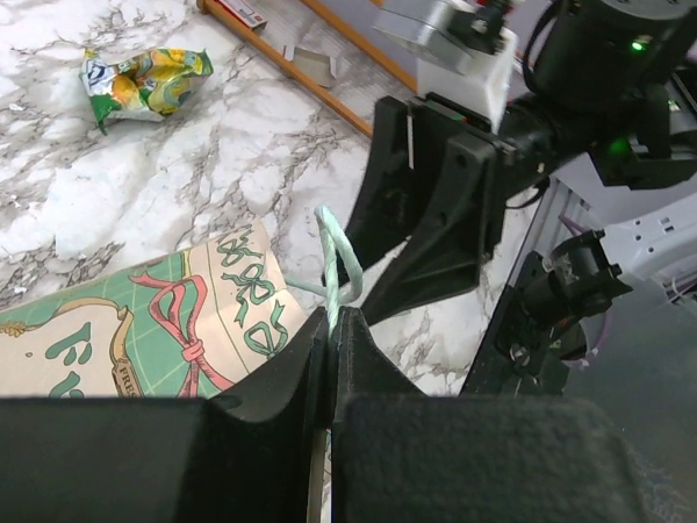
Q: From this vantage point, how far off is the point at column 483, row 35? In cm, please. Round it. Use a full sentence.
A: Looking through the camera, the point at column 483, row 35 is about 21 cm away.
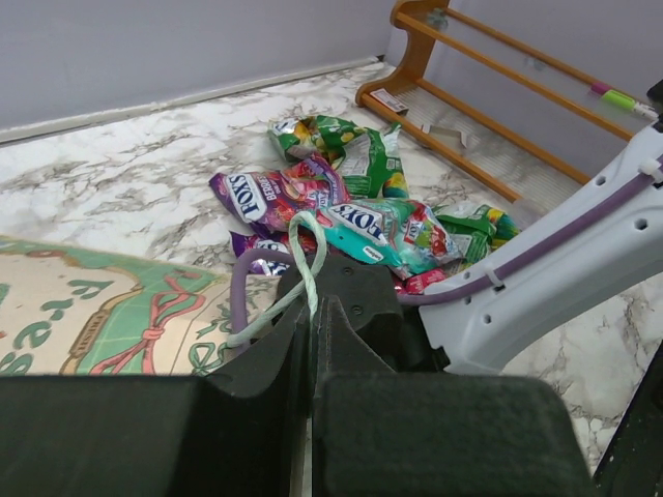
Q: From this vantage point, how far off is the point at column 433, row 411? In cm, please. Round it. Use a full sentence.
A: Looking through the camera, the point at column 433, row 411 is about 3 cm away.
